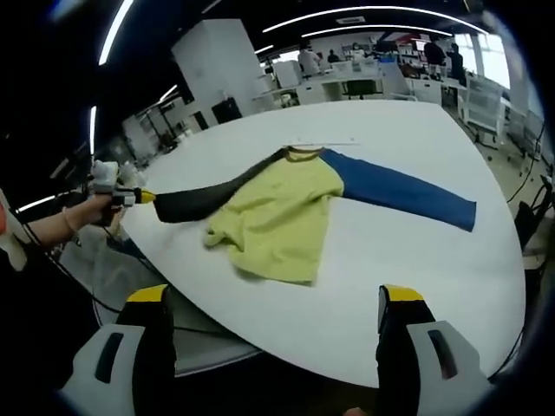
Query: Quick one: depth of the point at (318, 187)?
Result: Approximately 15.7 inches.
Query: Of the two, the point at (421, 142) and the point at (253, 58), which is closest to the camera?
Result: The point at (421, 142).
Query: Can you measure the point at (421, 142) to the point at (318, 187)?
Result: Approximately 15.5 inches.
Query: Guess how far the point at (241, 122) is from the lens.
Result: Approximately 48.5 inches.
